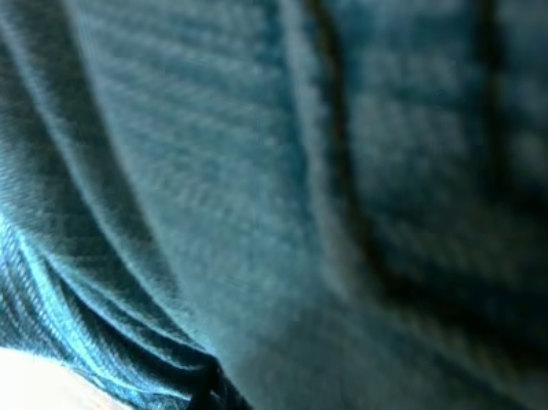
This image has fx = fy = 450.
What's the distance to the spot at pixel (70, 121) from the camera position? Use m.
It's 0.098 metres away.
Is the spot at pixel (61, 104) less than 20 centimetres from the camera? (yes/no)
yes
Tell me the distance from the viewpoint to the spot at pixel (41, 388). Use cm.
I'd say 24.4 centimetres.
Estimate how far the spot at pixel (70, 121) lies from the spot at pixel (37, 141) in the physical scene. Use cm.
About 1.2 centimetres.
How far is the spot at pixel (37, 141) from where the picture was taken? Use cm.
That's 10.3 centimetres.
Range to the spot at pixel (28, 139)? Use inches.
The spot at pixel (28, 139) sits about 4.1 inches away.
